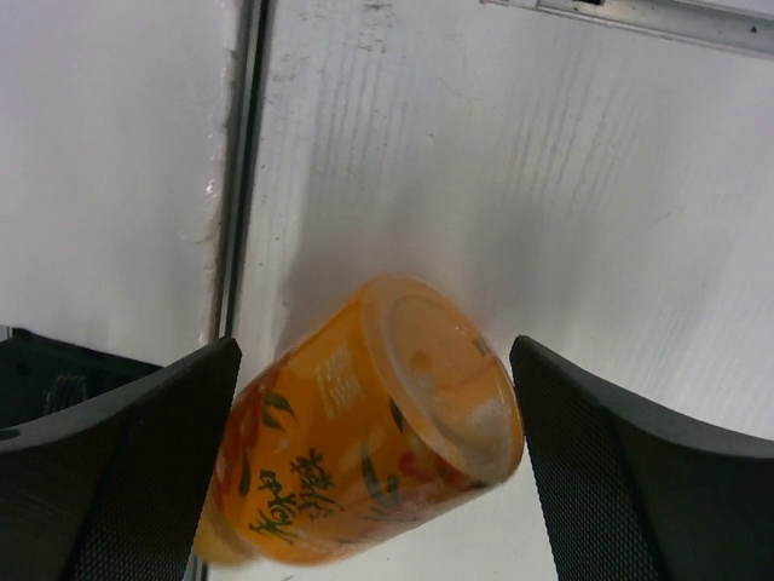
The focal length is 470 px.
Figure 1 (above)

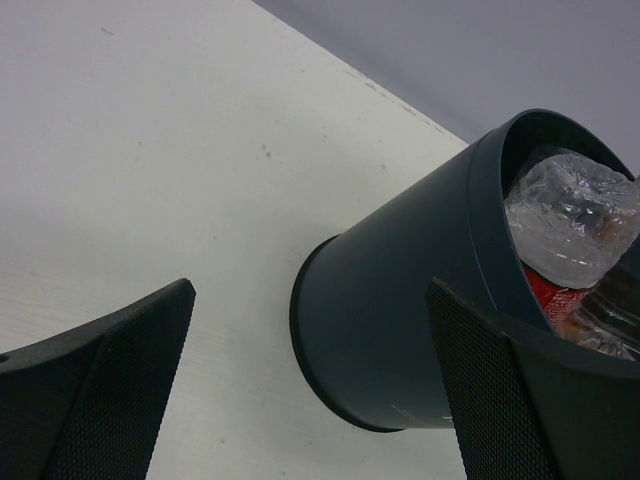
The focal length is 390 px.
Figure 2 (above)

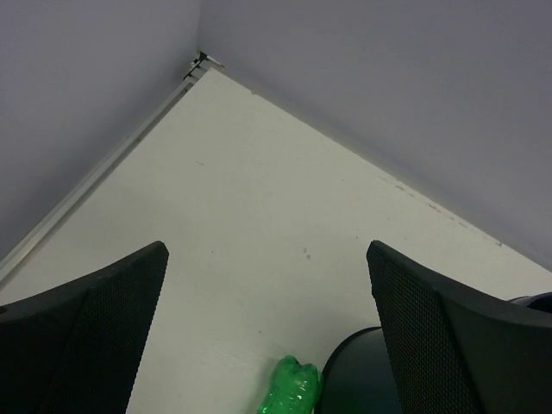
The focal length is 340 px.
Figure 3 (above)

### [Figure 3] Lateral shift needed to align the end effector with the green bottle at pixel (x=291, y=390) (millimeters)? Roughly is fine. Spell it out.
right by twenty millimetres

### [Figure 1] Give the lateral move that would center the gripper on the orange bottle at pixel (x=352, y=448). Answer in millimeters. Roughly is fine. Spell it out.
left by two millimetres

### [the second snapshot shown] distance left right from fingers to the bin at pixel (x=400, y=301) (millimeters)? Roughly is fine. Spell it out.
right by sixty millimetres

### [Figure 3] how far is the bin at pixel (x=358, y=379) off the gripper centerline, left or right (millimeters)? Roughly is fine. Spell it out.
right by ninety-two millimetres

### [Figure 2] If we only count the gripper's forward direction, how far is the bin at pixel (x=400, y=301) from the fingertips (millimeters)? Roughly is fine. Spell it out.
seventy millimetres

